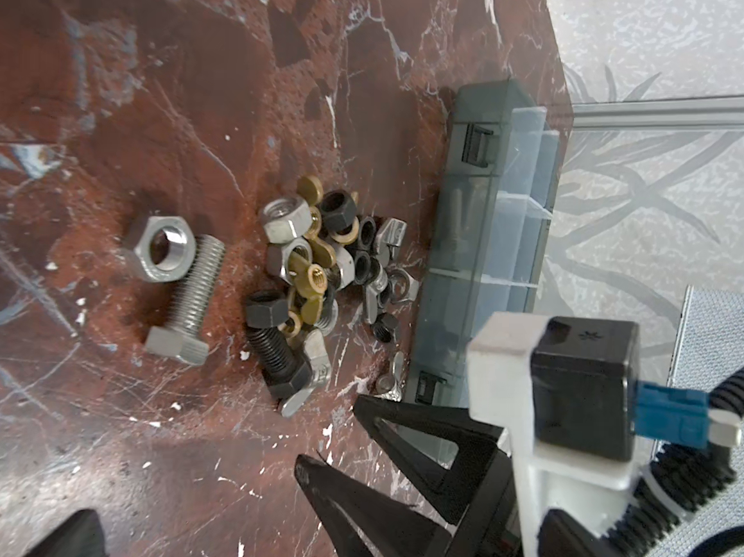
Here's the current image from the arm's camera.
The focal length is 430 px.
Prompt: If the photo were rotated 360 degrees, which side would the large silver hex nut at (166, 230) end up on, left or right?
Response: Left

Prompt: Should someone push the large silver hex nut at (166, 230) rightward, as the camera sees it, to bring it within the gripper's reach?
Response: Yes

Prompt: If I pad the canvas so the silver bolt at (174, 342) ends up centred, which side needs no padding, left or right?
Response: Right

